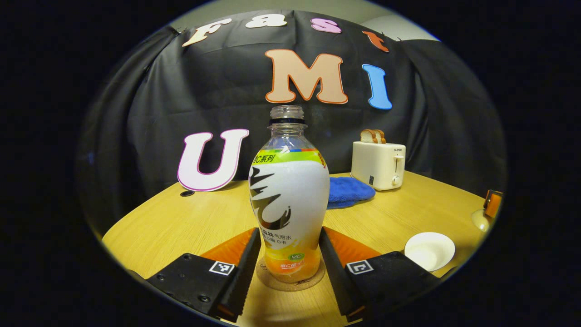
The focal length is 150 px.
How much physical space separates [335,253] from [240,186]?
0.455 metres

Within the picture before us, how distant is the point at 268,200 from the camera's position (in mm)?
93

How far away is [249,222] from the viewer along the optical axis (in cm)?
26.6

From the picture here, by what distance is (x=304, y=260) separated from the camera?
0.367ft

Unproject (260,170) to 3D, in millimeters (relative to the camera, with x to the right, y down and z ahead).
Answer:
(-19, 3, 95)

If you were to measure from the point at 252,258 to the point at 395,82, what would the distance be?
1.039m

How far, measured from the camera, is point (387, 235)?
18.5 centimetres

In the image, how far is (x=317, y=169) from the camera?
9.7 cm

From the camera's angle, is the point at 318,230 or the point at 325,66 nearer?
the point at 318,230

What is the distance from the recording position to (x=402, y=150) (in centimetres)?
34.1

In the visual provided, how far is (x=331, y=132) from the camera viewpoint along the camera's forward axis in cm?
59.1

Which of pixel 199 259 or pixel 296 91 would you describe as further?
pixel 296 91

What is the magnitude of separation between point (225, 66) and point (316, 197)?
2.245 ft

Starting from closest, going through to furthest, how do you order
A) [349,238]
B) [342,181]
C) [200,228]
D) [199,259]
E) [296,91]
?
[199,259] < [349,238] < [200,228] < [342,181] < [296,91]

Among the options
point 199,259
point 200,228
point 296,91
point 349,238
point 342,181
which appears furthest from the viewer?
point 296,91

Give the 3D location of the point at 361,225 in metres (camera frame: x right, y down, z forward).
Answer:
(0.135, 0.128, 0.231)

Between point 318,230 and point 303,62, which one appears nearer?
point 318,230

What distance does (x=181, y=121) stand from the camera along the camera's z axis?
0.462 metres

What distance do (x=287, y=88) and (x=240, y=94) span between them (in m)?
0.188

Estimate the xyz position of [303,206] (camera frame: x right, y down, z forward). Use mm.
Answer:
(9, 30, 93)

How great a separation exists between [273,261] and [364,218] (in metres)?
0.221

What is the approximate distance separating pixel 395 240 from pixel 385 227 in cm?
4.6

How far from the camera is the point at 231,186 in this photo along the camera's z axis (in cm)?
48.9
